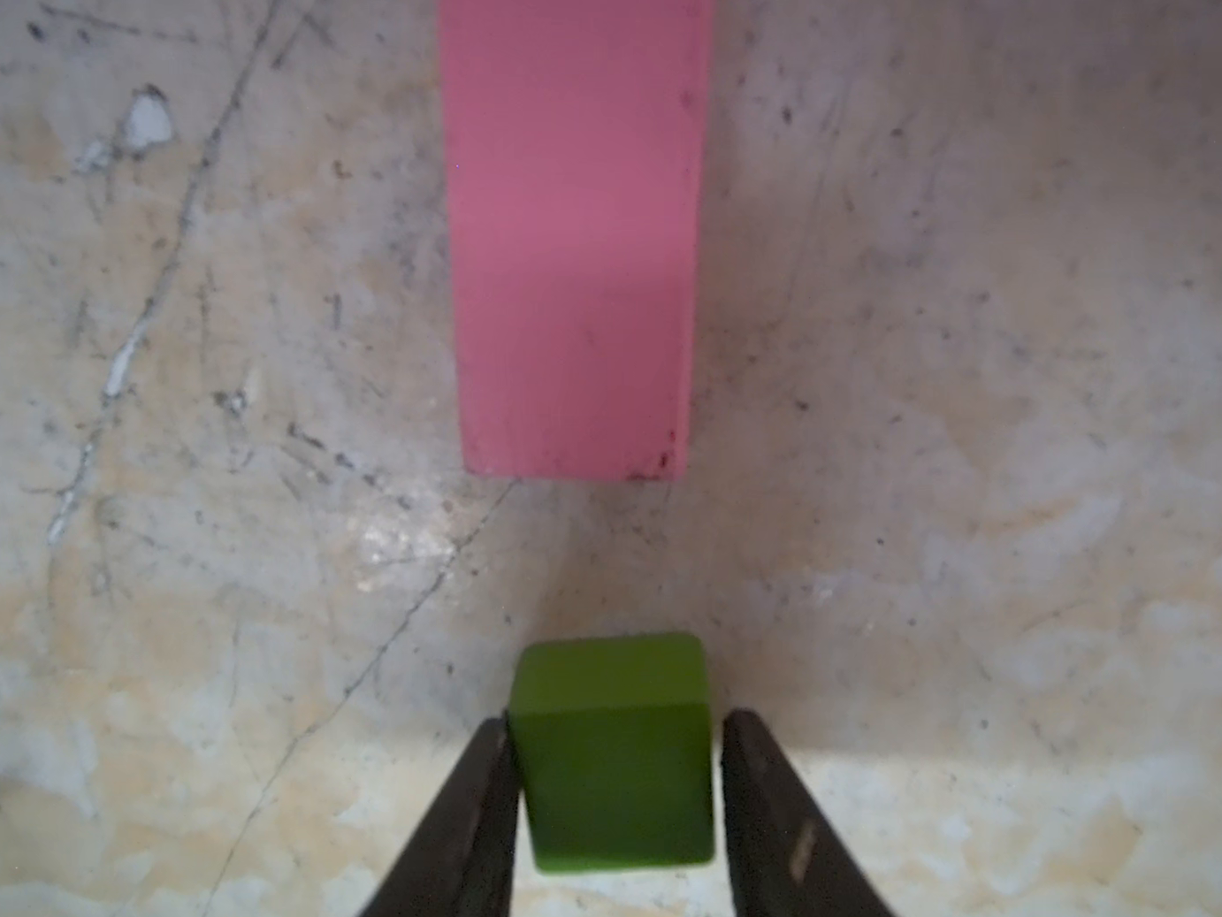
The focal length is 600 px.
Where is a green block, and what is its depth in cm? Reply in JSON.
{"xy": [610, 720], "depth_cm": 8.4}
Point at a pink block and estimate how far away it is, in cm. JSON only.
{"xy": [546, 204], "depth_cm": 6.7}
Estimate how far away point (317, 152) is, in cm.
8.0
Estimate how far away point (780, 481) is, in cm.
9.2
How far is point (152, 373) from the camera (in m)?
0.09
